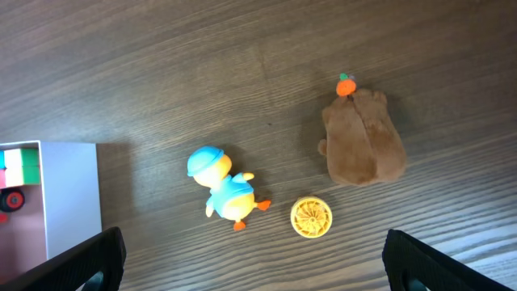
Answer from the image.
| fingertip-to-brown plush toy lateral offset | right 11 cm |
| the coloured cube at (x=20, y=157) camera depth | 34 cm |
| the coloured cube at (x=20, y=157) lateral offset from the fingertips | left 31 cm |
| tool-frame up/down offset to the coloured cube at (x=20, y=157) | down 9 cm |
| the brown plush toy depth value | 27 cm |
